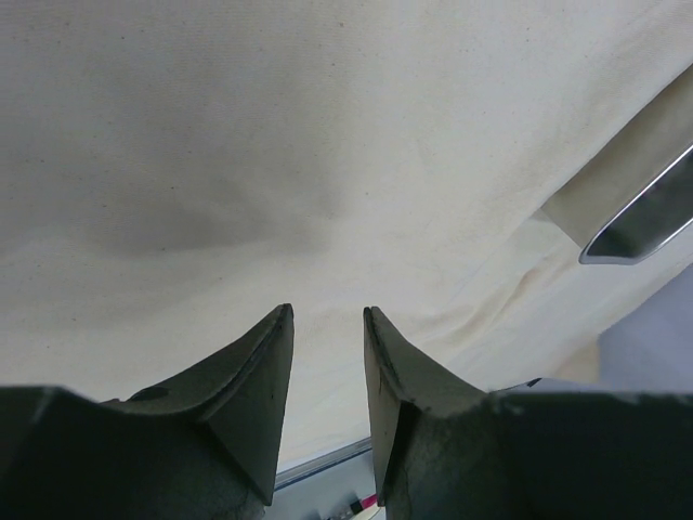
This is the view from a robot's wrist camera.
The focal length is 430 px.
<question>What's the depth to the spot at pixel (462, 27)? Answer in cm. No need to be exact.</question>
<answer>About 13 cm.</answer>
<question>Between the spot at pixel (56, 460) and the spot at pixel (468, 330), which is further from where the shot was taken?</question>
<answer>The spot at pixel (468, 330).</answer>
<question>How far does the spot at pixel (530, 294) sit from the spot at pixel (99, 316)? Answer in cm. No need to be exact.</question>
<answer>About 37 cm.</answer>
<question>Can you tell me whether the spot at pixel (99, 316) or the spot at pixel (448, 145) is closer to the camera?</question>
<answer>The spot at pixel (99, 316).</answer>
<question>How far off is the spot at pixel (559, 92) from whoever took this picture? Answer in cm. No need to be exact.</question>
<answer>About 18 cm.</answer>
